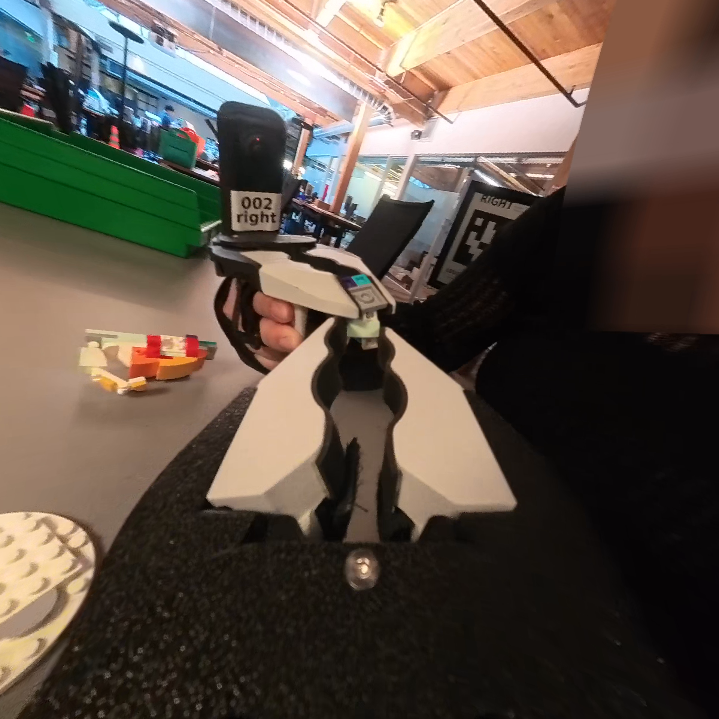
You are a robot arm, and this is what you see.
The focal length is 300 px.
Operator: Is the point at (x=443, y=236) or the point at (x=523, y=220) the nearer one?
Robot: the point at (x=523, y=220)
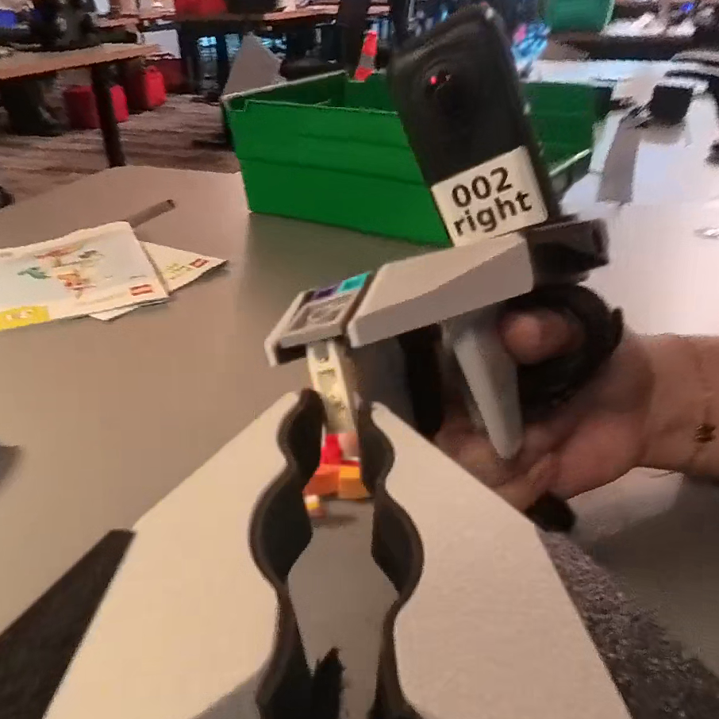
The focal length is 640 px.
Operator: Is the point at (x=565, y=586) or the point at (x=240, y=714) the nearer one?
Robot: the point at (x=240, y=714)
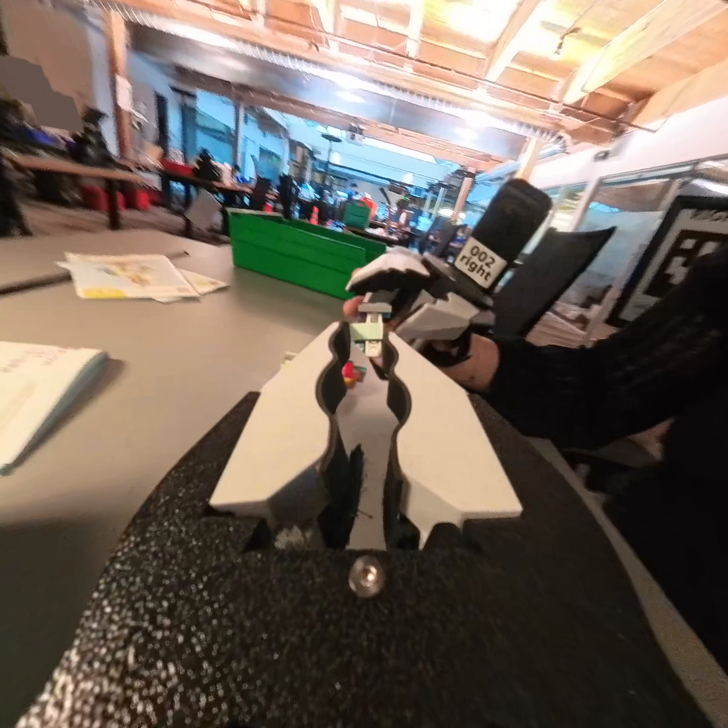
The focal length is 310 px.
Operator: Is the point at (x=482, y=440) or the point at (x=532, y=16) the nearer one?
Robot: the point at (x=482, y=440)
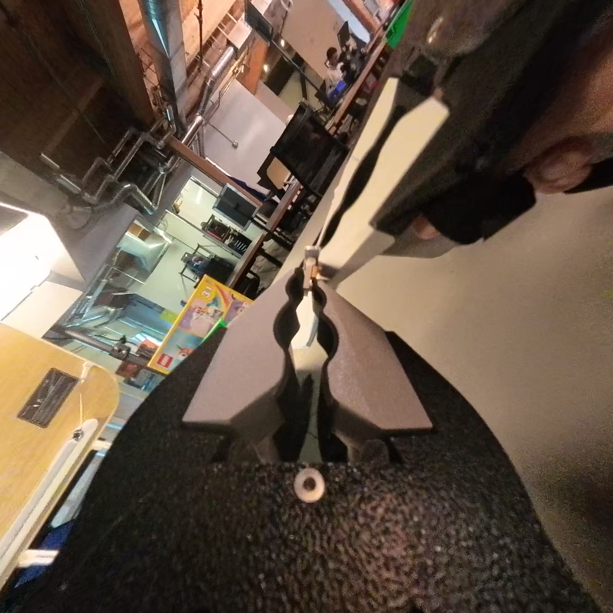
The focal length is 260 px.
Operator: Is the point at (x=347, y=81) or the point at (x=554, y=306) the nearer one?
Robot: the point at (x=554, y=306)
